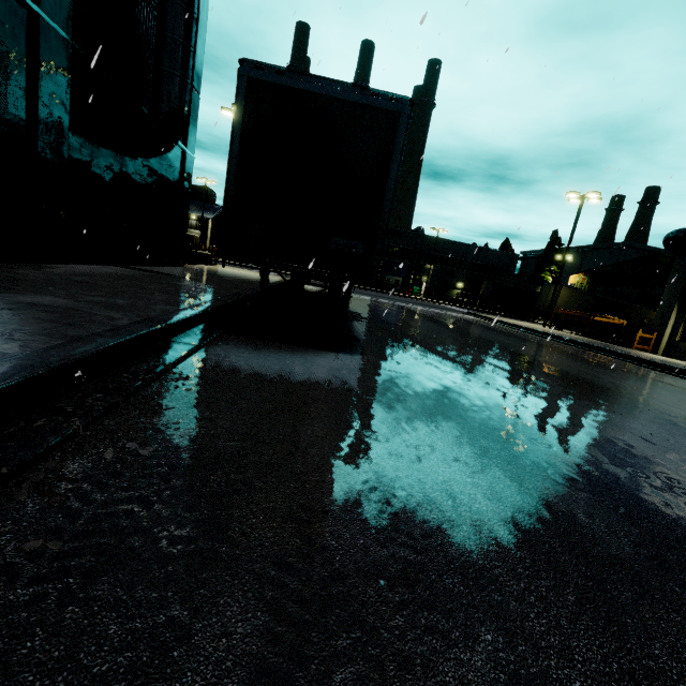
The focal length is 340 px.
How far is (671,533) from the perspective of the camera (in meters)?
2.35

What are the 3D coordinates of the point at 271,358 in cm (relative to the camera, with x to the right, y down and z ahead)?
(-98, 21, 472)

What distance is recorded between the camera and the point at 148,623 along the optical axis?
1.19 meters

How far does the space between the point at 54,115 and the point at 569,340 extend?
21505 millimetres

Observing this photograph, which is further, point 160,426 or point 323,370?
point 323,370

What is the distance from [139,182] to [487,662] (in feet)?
47.7

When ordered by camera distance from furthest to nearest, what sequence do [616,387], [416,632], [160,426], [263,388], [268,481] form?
[616,387], [263,388], [160,426], [268,481], [416,632]

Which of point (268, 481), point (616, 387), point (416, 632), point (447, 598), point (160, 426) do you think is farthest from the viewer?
point (616, 387)

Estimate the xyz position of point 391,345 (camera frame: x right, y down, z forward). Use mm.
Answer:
(1068, 59, 7508)

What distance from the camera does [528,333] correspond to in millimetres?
20141

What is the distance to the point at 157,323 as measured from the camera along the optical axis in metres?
4.23

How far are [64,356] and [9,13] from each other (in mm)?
8377

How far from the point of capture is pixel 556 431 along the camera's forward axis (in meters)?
3.97

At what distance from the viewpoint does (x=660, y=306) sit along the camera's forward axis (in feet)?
64.8

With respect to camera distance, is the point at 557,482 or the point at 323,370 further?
the point at 323,370

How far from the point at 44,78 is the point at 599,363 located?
55.2 ft

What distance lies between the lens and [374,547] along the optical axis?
1.72 meters

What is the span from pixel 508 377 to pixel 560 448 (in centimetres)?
316

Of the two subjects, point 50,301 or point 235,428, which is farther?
point 50,301

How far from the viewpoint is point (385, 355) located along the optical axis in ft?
20.9

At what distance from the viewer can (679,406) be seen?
684 cm

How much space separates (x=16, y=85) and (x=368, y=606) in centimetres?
1049

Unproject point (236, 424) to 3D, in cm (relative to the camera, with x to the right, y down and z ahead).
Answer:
(-84, 64, 269)
